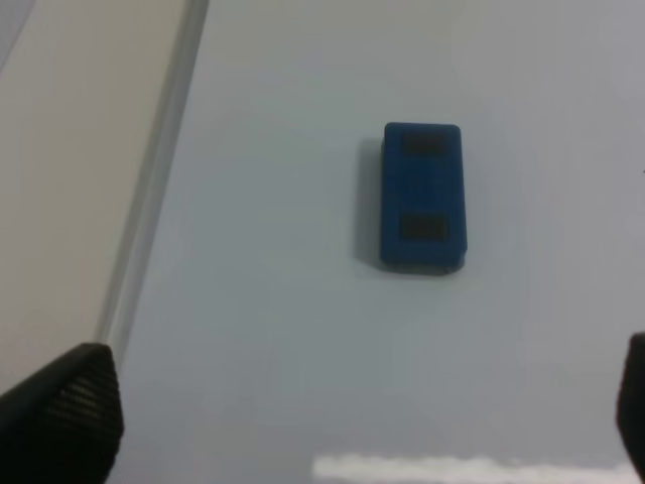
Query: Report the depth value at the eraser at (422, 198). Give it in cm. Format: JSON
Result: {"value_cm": 41.9}
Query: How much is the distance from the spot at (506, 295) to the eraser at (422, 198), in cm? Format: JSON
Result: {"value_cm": 8.5}
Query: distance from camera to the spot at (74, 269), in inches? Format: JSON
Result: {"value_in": 16.7}
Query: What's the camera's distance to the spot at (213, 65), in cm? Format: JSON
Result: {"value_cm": 50.8}
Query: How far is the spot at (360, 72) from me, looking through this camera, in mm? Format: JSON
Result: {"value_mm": 503}
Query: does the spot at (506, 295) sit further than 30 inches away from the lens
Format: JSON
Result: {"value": false}
